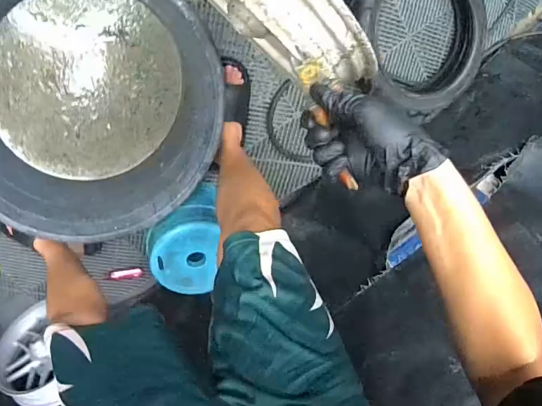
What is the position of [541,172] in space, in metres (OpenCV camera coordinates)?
(0.585, -0.036, 0.793)

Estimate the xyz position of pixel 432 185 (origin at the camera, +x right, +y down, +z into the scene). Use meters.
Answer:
(0.141, -0.011, 0.358)

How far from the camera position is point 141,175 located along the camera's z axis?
1003mm

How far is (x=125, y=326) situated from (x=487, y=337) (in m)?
0.56

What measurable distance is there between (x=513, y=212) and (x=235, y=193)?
576mm

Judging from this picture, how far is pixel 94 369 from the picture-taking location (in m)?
0.55

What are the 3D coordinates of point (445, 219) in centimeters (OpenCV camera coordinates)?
(15.4, 1.9, 35.8)

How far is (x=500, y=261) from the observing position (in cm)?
34.2

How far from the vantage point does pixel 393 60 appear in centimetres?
109.1

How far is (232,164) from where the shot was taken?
0.88 metres

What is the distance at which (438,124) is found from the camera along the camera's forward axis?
1.16 m

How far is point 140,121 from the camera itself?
98.5 centimetres

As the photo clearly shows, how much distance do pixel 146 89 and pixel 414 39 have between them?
2.398ft

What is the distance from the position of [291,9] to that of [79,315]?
0.58 metres

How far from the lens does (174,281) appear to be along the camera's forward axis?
106.1 centimetres

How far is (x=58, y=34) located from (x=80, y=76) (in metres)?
0.11

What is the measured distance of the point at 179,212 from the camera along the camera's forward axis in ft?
3.23
